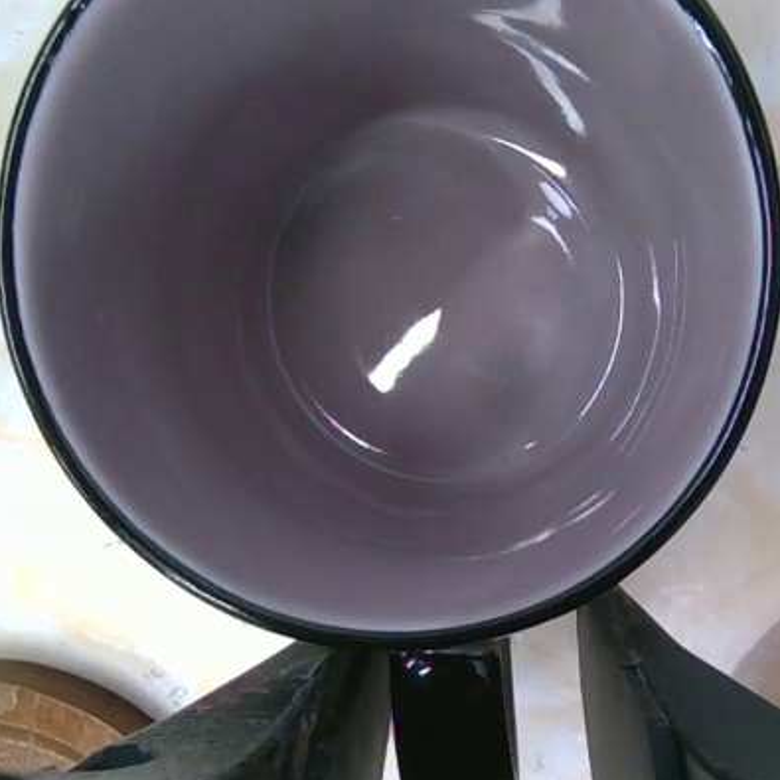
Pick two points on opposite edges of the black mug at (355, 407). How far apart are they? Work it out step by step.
Physical size ≈ 8.2 cm
Endpoints: (32, 407), (751, 407)
Size in the image = 751 - 32 = 719 px
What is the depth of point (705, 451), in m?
0.10
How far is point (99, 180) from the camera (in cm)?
10.2
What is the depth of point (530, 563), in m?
0.11
